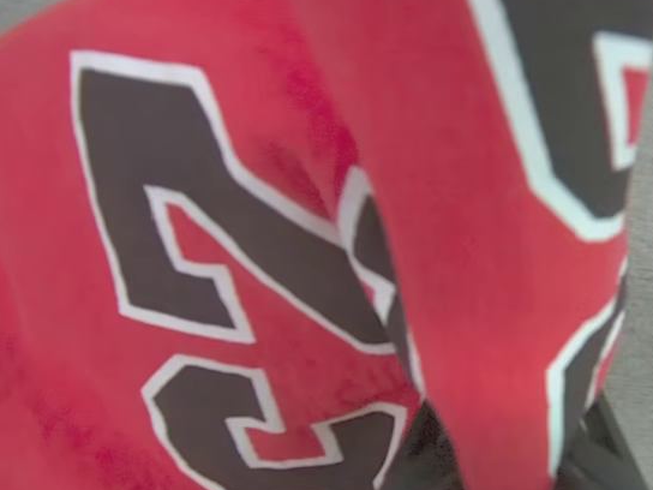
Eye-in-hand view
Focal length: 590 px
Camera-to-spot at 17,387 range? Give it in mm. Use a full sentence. The spot at 17,387 appears at a camera distance of 154 millimetres.
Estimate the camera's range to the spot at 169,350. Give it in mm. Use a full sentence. Relative to the camera, the spot at 169,350 sits at a depth of 133 millimetres.
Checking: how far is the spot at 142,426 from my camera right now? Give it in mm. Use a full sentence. In camera coordinates, the spot at 142,426 has a depth of 145 millimetres.
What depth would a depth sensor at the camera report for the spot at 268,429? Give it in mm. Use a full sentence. In camera coordinates, the spot at 268,429 has a depth of 135 millimetres.
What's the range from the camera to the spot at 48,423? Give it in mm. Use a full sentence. The camera is separated from the spot at 48,423 by 153 millimetres.
